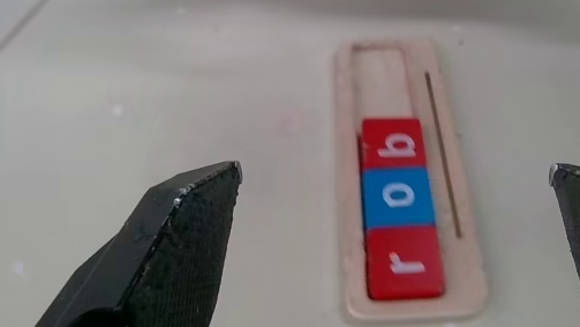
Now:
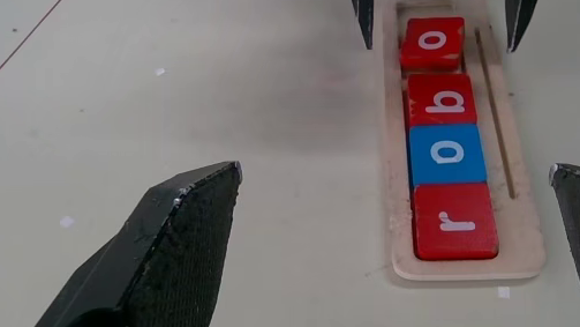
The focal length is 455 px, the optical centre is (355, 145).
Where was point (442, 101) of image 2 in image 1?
[394, 144]
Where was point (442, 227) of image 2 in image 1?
[393, 268]
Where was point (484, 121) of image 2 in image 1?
[433, 164]
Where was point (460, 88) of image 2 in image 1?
[411, 131]
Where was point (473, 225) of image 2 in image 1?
[422, 266]
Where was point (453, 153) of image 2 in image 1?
[404, 195]
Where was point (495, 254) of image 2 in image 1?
[442, 293]
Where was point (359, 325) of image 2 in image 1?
out of view
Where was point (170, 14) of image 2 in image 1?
[128, 54]
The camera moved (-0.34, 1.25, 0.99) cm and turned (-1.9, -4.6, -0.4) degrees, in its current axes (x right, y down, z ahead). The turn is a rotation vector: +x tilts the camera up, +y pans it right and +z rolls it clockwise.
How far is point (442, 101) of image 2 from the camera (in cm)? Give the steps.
Match in image 1: (394, 144)
Lens distortion: small
Corrected for the turn = (394, 144) rotated by (1.9, 4.6, 0.4) degrees = (431, 129)
Disparity in y = 129 - 101 = 28 px
Pixels from centre = 129 - 145 = -16 px
Depth = (focal length × move down - pixels from centre × move ahead) / disparity = (455 × 1.25 - (-16) × 0.99) / 28 = (568.75 - (-15.84)) / 28 = 584.59 / 28 = 20.9 cm
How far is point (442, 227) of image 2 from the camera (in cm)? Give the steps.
Match in image 1: (393, 268)
Lens distortion: small
Corrected for the turn = (393, 268) rotated by (1.9, 4.6, 0.4) degrees = (429, 253)
Disparity in y = 253 - 227 = 26 px
Pixels from centre = 253 - 145 = 108 px
Depth = (focal length × move down - pixels from centre × move ahead) / disparity = (455 × 1.25 - 108 × 0.99) / 26 = (568.75 - 106.92) / 26 = 461.83 / 26 = 17.8 cm
